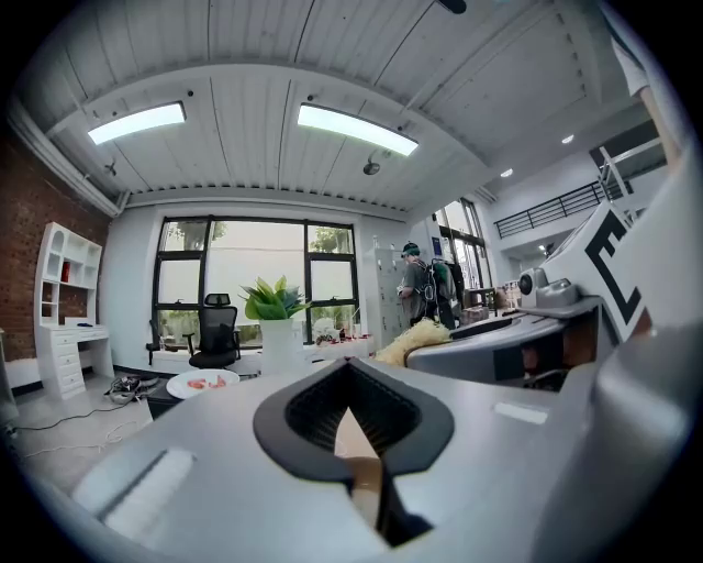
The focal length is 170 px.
Compared with the spot at pixel (383, 285), is the spot at pixel (337, 230) closer to the camera?
Answer: nope
Camera distance of the spot at pixel (358, 329) in centimetres? Number only.
Answer: 266
depth of the spot at pixel (257, 186)
(in centimetres) Number only.
Answer: 227
depth of the spot at pixel (332, 186)
(in centimetres) Number only.
Answer: 254
From this vantage point, how far off is the spot at pixel (386, 315) in centimetres? Number only.
Answer: 240
